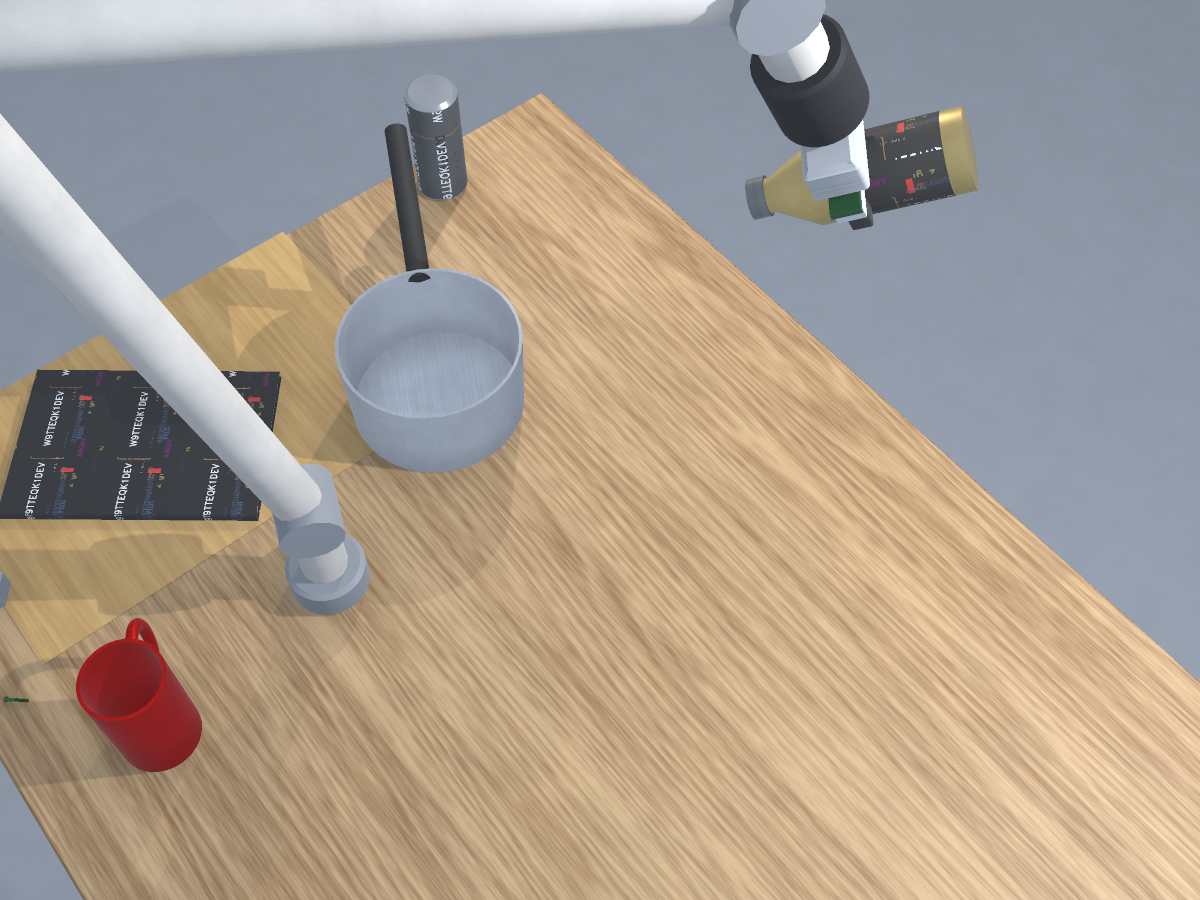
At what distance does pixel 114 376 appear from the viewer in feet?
4.32

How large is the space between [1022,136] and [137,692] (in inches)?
77.88

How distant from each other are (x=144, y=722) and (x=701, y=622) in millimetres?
466

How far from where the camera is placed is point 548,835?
109.0cm

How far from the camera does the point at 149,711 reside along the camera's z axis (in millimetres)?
1031

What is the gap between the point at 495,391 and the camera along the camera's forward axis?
1.21m

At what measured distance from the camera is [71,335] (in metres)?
2.27

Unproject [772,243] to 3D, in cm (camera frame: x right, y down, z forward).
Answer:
(30.2, -36.1, 237.9)

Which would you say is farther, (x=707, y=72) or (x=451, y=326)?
(x=707, y=72)

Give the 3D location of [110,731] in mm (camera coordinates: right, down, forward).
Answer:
(-375, 216, 1042)

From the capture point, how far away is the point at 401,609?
1196 mm

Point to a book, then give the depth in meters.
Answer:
[124,452], 1.270 meters

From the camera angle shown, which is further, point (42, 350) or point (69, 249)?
point (42, 350)

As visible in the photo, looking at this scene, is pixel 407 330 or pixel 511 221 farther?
pixel 511 221

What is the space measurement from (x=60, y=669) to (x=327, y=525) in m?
0.29

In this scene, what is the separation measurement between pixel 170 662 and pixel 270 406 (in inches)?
10.43

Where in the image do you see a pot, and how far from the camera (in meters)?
(430, 352), 1.340 meters

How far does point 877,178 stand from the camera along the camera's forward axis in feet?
3.06

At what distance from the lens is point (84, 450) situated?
50.05 inches
